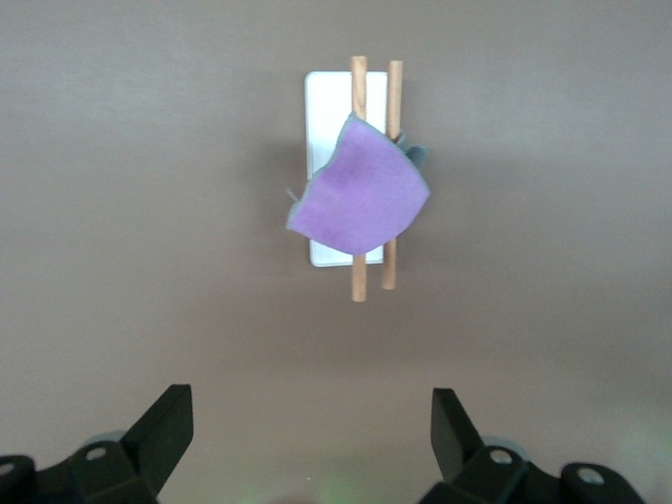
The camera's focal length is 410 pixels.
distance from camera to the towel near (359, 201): 40 centimeters.
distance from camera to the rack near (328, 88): 48 centimeters.
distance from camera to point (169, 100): 46 centimeters.
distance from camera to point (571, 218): 60 centimeters.
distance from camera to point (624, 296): 67 centimeters.
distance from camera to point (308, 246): 54 centimeters.
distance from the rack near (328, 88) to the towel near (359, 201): 17 centimeters.
